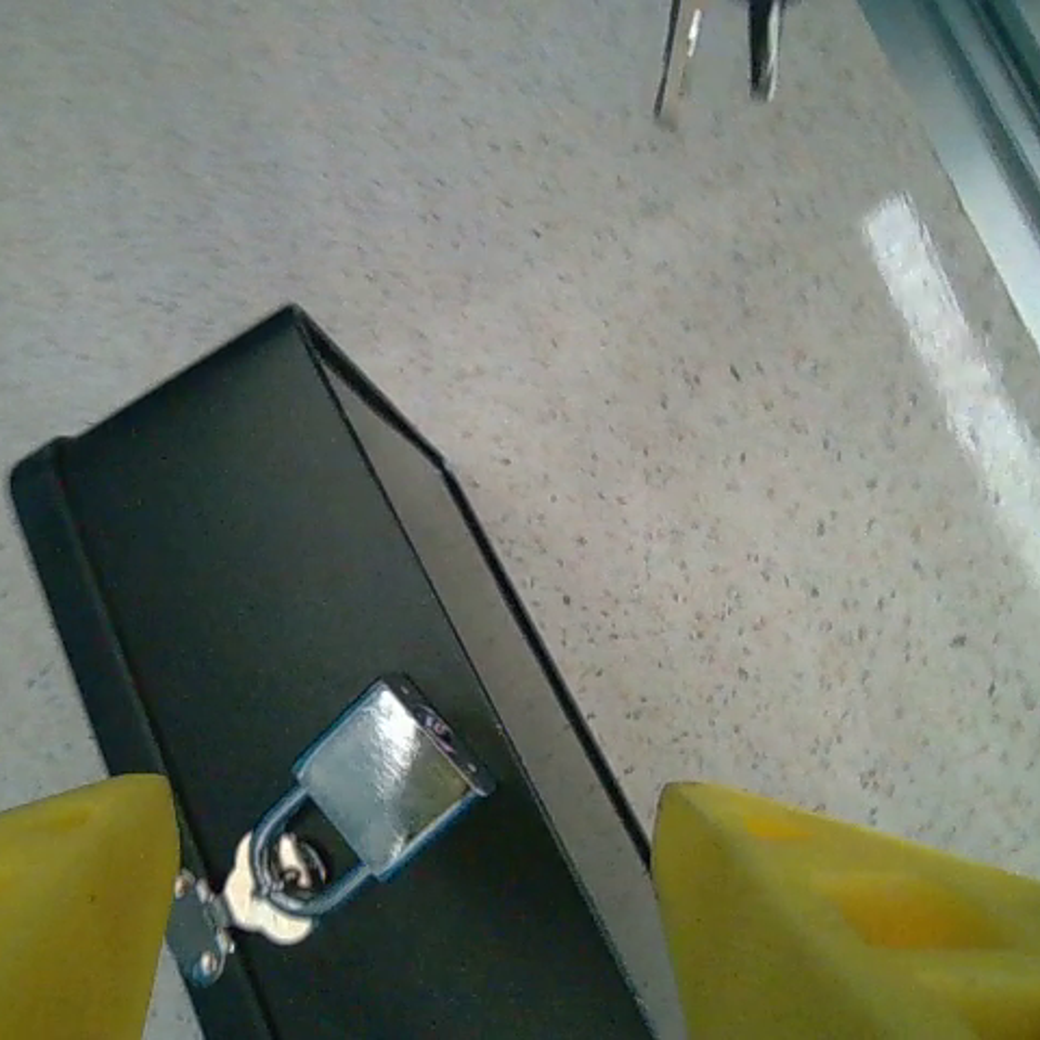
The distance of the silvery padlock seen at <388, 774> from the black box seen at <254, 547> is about 2.4 inches.
